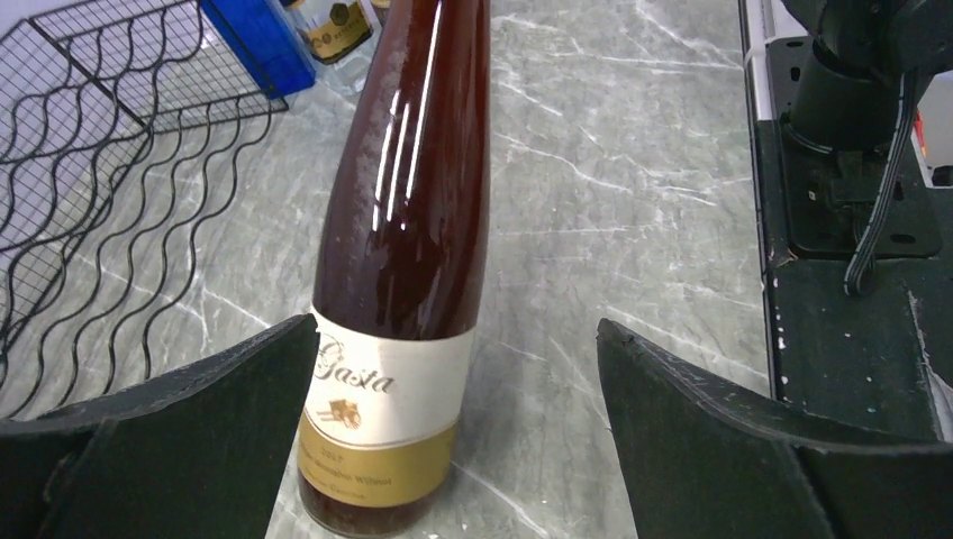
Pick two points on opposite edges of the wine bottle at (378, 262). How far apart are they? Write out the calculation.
True size ≈ 6.5 cm
Opposite edges: (318, 255), (482, 276)
Size in the image = √((482 - 318)² + (276 - 255)²) = 165 px
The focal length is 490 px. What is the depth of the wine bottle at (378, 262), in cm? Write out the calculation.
Distance = focal length · true size / size in the image = 490 · 6.5 / 165 = 19.3 cm
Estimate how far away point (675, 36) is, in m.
0.421
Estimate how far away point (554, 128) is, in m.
0.397
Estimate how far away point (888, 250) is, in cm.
26.4
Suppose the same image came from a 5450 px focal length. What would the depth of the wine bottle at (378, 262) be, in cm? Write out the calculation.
Distance = focal length · true size / size in the image = 5450 · 6.5 / 165 = 214.7 cm
